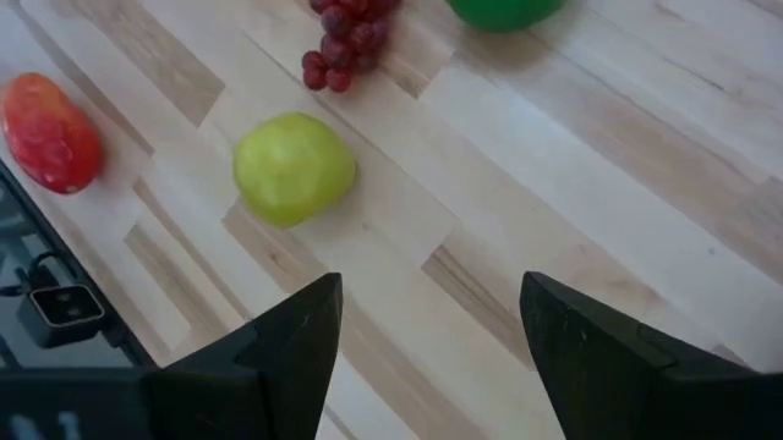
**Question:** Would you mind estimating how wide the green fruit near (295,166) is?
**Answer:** 0.074 meters

